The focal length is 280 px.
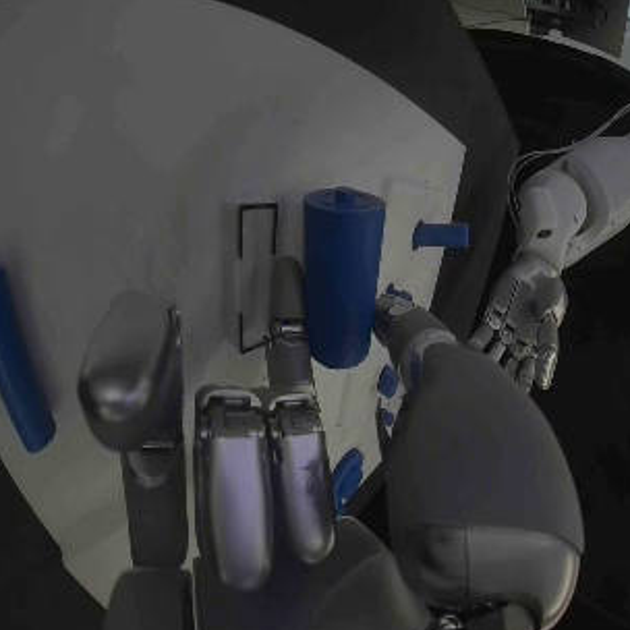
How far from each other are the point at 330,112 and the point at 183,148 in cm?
8.0

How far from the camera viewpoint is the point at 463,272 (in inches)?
16.22

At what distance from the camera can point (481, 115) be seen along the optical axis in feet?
0.953

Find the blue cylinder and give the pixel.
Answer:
(342,274)

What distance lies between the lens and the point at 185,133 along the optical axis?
0.094 m

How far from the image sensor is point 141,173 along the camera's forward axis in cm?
8.7

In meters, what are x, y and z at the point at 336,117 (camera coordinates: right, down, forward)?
(0.011, -0.088, 0.141)

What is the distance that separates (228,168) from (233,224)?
20 mm

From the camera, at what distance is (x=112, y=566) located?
10.9 cm

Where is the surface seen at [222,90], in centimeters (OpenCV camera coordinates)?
(-3.8, -7.3, 9.8)

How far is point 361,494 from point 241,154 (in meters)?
0.428

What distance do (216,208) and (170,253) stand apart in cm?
2.4

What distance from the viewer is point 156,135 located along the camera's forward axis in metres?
0.087

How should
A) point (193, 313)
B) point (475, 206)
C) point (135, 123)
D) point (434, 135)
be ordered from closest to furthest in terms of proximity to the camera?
point (135, 123) < point (193, 313) < point (434, 135) < point (475, 206)

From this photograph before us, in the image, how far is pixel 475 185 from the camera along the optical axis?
342 mm

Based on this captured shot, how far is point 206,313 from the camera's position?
0.124 m

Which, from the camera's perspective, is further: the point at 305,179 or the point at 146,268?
the point at 305,179

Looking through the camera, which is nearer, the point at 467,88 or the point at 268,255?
the point at 268,255
